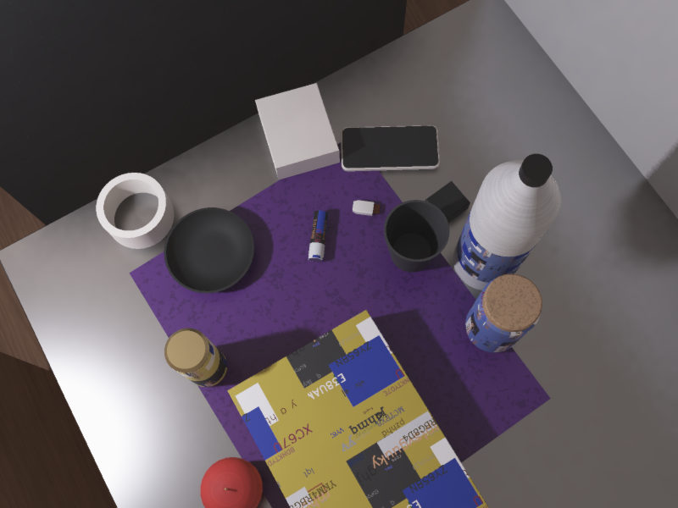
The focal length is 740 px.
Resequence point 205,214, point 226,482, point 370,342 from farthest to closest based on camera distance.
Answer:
point 205,214
point 370,342
point 226,482

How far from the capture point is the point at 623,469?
0.939m

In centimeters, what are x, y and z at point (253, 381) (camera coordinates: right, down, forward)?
(-10.7, 16.0, 92.4)

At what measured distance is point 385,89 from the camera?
111.2 cm

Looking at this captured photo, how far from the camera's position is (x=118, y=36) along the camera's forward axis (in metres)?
1.171

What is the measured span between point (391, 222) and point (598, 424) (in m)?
0.376

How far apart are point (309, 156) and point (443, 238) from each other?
0.737ft

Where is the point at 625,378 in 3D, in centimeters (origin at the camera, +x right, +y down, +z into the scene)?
(37.9, 16.4, 97.4)

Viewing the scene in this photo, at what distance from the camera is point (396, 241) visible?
3.385ft

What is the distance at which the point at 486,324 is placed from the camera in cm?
88.0

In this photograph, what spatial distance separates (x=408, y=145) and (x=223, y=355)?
0.398 m

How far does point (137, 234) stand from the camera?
0.999 metres

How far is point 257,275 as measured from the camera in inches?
40.36

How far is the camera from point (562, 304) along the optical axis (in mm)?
1006

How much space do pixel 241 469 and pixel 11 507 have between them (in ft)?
1.363

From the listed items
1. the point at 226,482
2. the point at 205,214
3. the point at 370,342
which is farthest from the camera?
the point at 205,214

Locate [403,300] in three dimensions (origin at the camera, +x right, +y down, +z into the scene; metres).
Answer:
(0.089, 0.063, 1.010)

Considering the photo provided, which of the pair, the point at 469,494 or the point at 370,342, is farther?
the point at 370,342

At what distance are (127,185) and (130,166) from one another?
0.504 meters

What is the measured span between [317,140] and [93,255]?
0.355 meters

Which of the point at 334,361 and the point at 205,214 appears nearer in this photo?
the point at 334,361

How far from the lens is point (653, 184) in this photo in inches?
41.33
